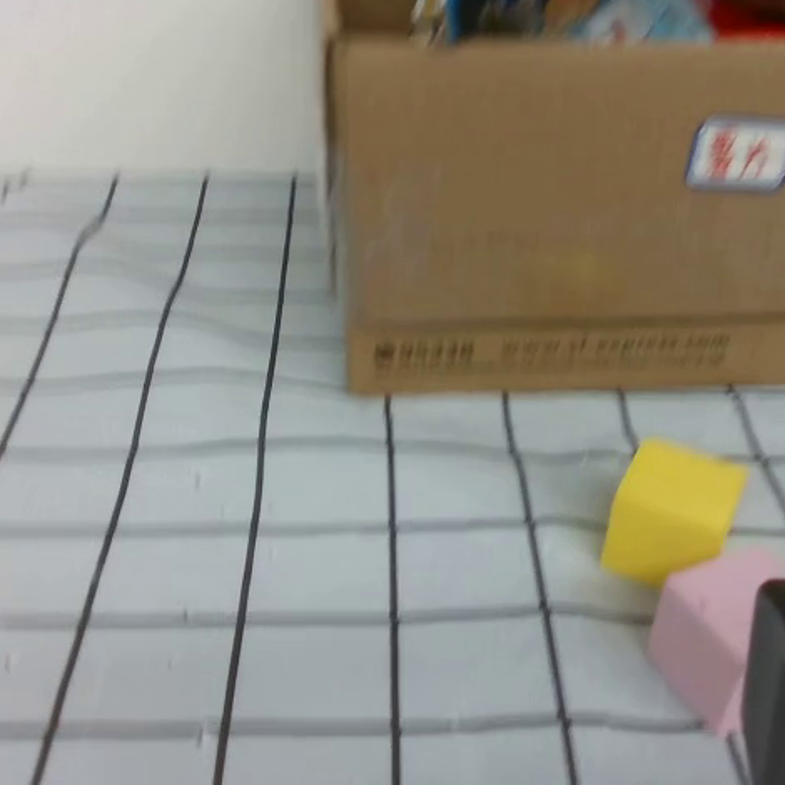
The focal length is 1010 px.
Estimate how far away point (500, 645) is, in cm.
31.3
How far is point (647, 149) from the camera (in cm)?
34.9
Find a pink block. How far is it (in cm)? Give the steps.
Position in the image: (715, 625)
Edge pixels: (685, 702), (740, 550)
Apparent size = √((740 − 685)² + (702 − 550)²) = 162 px
Real size ≈ 4.8 cm
Distance = focal length × real size ÷ apparent size = 1010 × 4.8 ÷ 162 = 29.9 cm
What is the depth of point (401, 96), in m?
0.33
